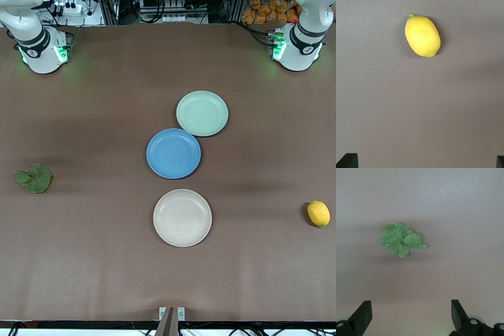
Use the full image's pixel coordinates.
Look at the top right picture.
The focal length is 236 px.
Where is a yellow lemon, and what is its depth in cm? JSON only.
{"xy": [423, 36], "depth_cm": 44.8}
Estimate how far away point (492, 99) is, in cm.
54.2
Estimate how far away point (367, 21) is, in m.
0.498
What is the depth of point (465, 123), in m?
0.554
